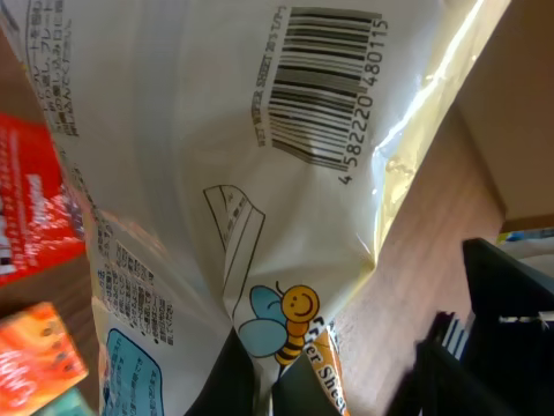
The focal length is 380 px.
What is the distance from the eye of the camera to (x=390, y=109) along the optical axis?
0.07m

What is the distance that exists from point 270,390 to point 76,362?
22.1cm

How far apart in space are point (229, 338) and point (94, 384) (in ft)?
0.75

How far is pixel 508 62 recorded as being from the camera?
62.3 centimetres

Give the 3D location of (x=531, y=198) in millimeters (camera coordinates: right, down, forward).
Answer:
(486, -19, 724)

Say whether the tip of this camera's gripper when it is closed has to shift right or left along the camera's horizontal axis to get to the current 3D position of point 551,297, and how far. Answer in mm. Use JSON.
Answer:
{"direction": "right", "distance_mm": 196}

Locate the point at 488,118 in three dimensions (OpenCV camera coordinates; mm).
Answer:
(386, -163, 690)

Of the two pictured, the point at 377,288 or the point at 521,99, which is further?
the point at 521,99

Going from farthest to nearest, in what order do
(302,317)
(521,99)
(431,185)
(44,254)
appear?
(521,99), (431,185), (44,254), (302,317)

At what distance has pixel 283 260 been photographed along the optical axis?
75mm

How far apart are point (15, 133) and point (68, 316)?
12.6cm

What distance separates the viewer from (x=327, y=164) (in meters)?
0.08

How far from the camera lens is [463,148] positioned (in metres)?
0.70

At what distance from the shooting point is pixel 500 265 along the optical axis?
0.28m

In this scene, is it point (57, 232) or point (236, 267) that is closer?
point (236, 267)

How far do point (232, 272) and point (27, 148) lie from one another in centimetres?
21.5

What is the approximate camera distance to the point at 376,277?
469 mm

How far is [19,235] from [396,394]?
43.1 cm

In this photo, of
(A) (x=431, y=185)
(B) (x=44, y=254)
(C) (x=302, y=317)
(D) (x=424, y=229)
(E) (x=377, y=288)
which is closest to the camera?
(C) (x=302, y=317)

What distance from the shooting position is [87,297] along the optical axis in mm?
263

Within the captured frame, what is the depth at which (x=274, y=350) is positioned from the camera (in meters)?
0.07

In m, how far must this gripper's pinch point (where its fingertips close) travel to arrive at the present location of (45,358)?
0.20

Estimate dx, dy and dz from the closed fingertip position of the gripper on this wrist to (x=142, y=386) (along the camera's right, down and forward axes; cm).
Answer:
(-4.0, 2.4, 2.4)

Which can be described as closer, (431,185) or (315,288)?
(315,288)

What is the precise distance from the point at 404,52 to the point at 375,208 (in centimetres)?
3.1

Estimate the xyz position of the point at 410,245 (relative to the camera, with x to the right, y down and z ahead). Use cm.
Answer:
(18.6, 5.3, 53.0)

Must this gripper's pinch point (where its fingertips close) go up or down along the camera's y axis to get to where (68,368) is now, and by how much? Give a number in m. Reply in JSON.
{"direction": "down", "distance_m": 0.068}
